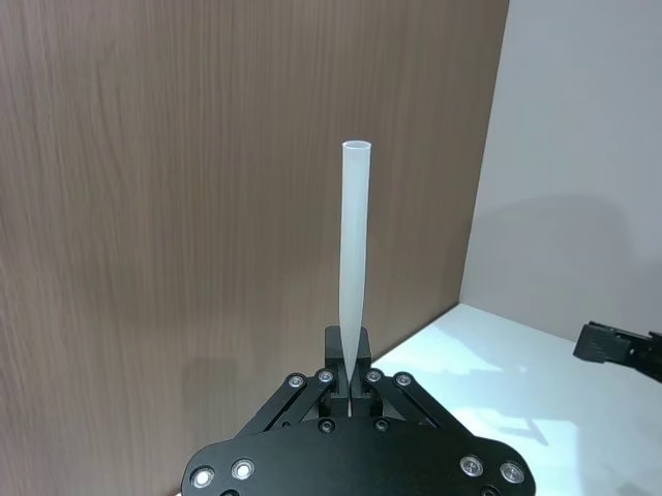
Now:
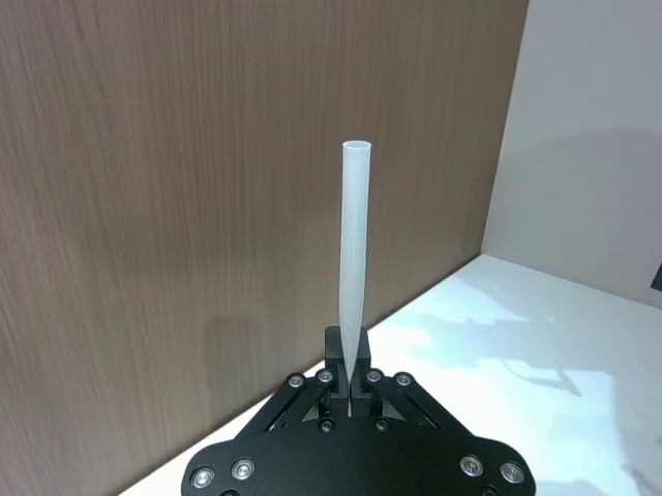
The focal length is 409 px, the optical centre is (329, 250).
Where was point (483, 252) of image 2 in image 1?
[461, 302]
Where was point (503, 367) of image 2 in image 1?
[476, 416]
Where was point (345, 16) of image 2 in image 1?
[331, 101]
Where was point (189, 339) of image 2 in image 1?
[180, 389]
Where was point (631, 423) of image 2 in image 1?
[594, 472]
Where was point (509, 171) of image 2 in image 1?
[483, 226]
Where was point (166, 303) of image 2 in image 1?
[161, 356]
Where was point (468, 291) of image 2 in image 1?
[445, 340]
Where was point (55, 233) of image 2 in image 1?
[69, 295]
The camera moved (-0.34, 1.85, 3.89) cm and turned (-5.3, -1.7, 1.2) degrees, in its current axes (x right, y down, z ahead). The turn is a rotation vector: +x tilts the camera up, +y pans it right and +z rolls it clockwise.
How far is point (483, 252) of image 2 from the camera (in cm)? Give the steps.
In image 1: (461, 302)
Lens distortion: small
Corrected for the turn = (461, 302) rotated by (5.3, 1.7, -1.2) degrees = (474, 261)
Parallax in x = 474 - 483 = -9 px, too small to triangulate
Depth ≈ 81.4 cm
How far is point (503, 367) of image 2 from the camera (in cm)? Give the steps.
In image 1: (476, 416)
Lens distortion: small
Corrected for the turn = (476, 416) rotated by (5.3, 1.7, -1.2) degrees = (488, 372)
Parallax in x = 488 - 503 = -15 px
Pixels from centre = 488 - 329 = 159 px
Depth = (focal length × move right - pixels from centre × move ahead) / parallax = (409 × (-0.34) - 159 × 3.89) / (-15) = (-139.06 - 618.51) / (-15) = -757.57 / (-15) = 50.5 cm
